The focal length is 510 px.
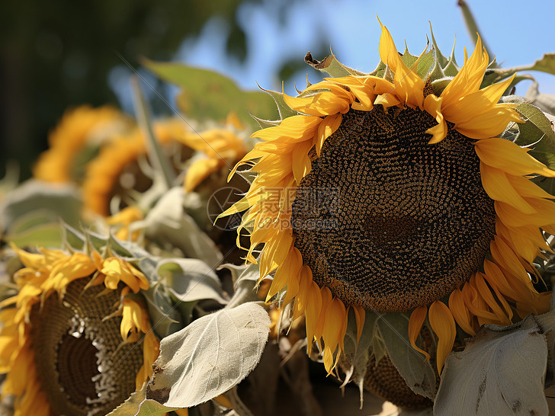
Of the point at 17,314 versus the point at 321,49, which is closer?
the point at 17,314

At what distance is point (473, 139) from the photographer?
488 millimetres

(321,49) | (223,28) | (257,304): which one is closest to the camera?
(257,304)

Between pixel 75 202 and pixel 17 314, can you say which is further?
pixel 75 202

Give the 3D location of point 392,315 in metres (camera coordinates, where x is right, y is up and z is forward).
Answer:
(0.12, -0.11, 0.54)

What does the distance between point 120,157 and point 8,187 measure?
510 mm

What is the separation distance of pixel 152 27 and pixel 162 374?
4.41m

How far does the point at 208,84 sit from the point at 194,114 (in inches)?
2.5

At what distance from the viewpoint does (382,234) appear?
50 centimetres

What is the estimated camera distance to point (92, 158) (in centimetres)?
165

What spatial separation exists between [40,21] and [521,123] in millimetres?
4514

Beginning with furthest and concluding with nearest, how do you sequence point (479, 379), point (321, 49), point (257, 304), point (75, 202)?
1. point (321, 49)
2. point (75, 202)
3. point (257, 304)
4. point (479, 379)

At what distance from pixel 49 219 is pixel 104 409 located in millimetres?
529

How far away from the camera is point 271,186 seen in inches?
19.7

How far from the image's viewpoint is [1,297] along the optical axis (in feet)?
2.65

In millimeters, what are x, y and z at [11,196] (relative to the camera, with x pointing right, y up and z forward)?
(-669, 28, 1286)

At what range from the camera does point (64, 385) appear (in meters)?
0.67

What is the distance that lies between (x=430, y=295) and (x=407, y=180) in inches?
4.8

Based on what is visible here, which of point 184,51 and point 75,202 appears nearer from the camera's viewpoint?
point 75,202

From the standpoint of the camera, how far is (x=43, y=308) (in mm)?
669

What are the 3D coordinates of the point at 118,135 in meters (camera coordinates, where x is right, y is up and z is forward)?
(-0.48, 0.22, 1.55)

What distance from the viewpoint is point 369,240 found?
507 millimetres

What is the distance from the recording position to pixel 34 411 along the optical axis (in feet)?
2.27
